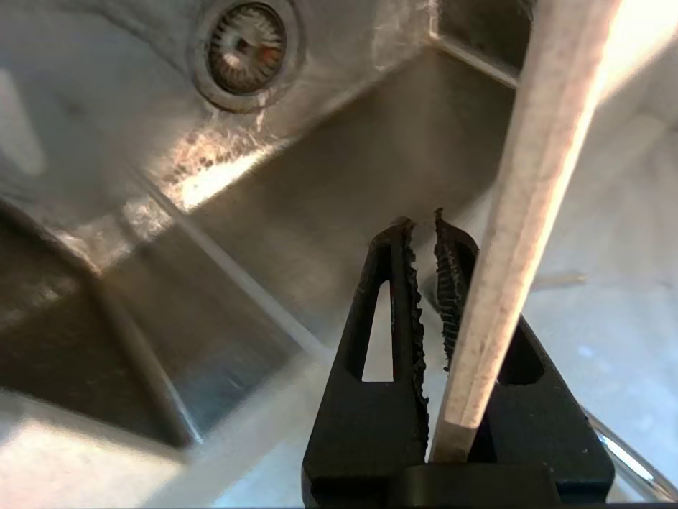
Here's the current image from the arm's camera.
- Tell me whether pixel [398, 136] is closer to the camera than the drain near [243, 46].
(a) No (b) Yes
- a
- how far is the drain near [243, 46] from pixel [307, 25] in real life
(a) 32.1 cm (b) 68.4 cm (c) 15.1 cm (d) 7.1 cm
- d
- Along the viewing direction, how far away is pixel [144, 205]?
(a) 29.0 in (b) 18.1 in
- b
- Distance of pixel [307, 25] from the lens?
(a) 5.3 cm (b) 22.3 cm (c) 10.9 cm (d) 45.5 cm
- d
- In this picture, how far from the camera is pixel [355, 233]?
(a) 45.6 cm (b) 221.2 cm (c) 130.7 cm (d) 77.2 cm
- a
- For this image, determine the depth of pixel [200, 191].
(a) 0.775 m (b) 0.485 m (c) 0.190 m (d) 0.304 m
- b
